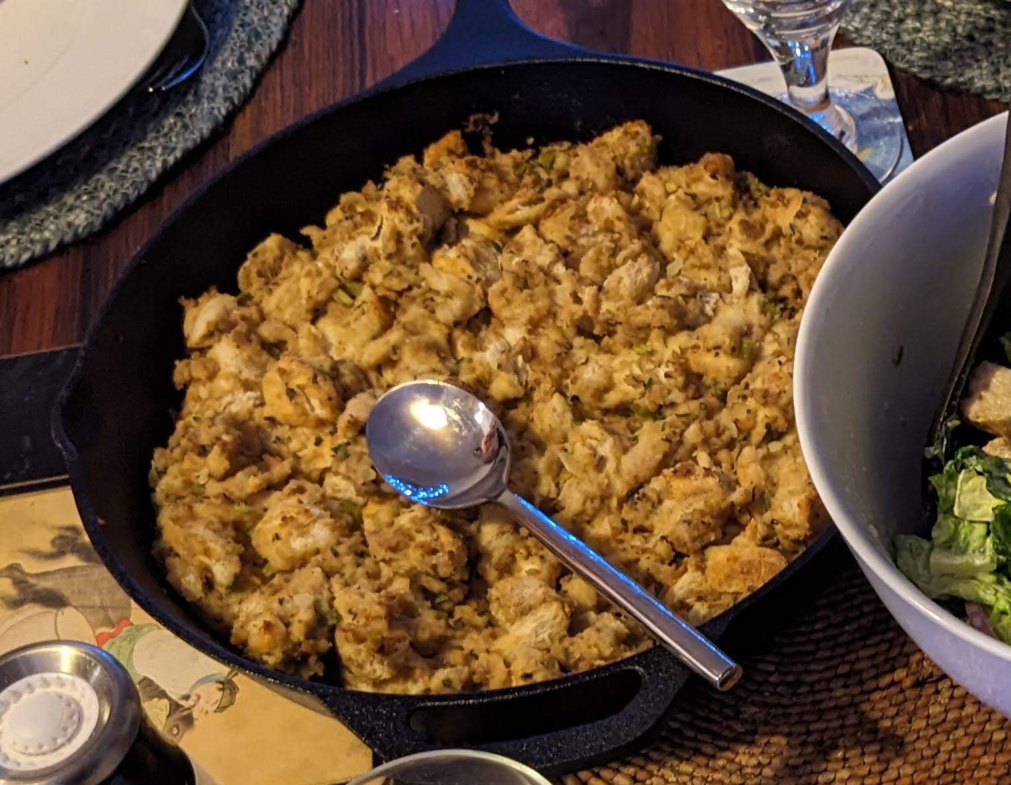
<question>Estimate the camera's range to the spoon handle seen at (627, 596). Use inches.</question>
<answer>22.9</answer>
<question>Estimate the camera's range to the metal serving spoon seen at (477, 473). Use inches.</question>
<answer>25.2</answer>
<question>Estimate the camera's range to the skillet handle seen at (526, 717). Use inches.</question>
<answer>21.9</answer>
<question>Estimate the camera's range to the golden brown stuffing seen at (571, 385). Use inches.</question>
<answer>26.2</answer>
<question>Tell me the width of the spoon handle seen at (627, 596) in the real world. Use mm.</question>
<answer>10</answer>
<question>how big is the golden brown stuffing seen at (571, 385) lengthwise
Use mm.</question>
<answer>301</answer>
